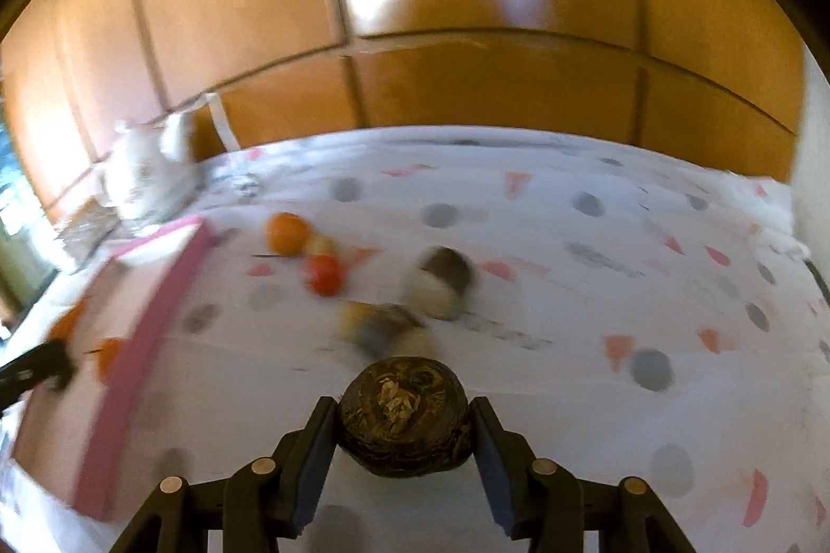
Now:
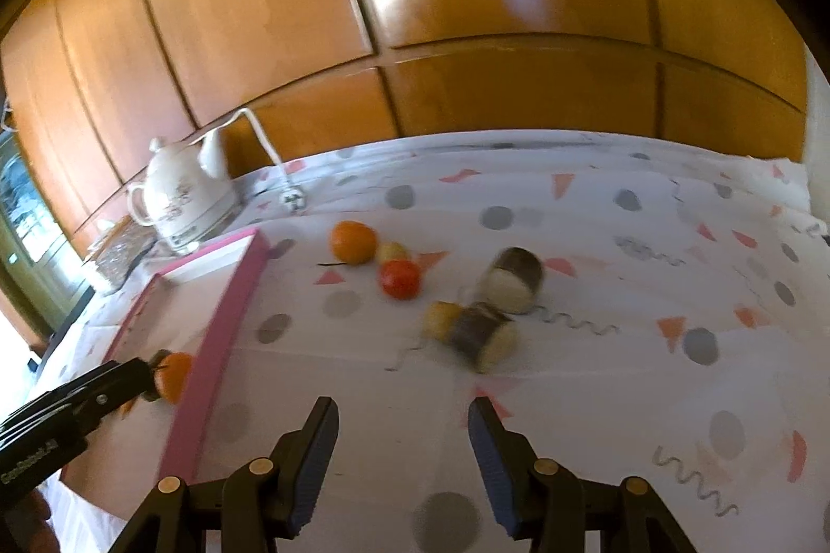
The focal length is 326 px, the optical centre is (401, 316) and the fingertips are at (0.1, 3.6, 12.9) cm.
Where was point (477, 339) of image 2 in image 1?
[383, 345]
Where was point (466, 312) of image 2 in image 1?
[372, 314]
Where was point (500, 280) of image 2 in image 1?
[419, 282]
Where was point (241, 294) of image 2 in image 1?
[178, 282]
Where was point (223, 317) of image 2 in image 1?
[158, 305]
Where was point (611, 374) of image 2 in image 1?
[537, 394]
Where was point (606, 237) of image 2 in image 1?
[557, 243]
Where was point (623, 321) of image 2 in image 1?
[561, 335]
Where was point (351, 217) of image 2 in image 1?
[291, 208]
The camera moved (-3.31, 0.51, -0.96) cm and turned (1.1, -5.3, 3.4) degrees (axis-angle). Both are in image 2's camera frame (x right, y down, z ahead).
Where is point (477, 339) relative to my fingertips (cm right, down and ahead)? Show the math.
Same point in image 1: (383, 345)
Lens distortion: small
With the camera's turn undone = (383, 345) rotated by (-1.1, 5.3, -3.4) degrees = (415, 351)
Parallax in x = 415 - 477 = -62 px
Pixels from centre = 415 - 401 = 14 px
Depth = (focal length * move right - pixels from centre * move ahead) / parallax = (326 * (-3.31) - 14 * (-0.96)) / (-62) = (-1079.06 - (-13.44)) / (-62) = -1065.62 / (-62) = 17.2 cm
Right of the camera = (x - centre x) * depth / focal length = (477 - 401) * 17.2 / 326 = 4.0 cm
Down from the camera = (y - centre y) * depth / focal length = (339 - 316) * 17.2 / 326 = 1.2 cm
Offset = (right, down, depth) - fingertips = (4.0, 1.2, 17.2) - (0.1, 3.6, 12.9) = (3.9, -2.4, 4.3) cm
Between the fingers? no
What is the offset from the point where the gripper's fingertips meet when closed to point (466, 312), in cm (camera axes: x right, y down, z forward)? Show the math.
Same point in image 1: (372, 314)
Lens distortion: small
With the camera's turn undone = (372, 314) rotated by (-1.1, 5.3, -3.4) degrees = (402, 321)
Parallax in x = 402 - 466 = -64 px
Pixels from centre = 402 - 401 = 1 px
Depth = (focal length * move right - pixels from centre * move ahead) / parallax = (326 * (-3.31) - 1 * (-0.96)) / (-64) = (-1079.06 - (-0.96)) / (-64) = -1078.1 / (-64) = 16.8 cm
Right of the camera = (x - centre x) * depth / focal length = (466 - 401) * 16.8 / 326 = 3.3 cm
Down from the camera = (y - centre y) * depth / focal length = (312 - 316) * 16.8 / 326 = -0.2 cm
Offset = (right, down, depth) - fingertips = (3.3, -0.2, 16.8) - (0.1, 3.6, 12.9) = (3.2, -3.8, 3.9) cm
Between the fingers? no
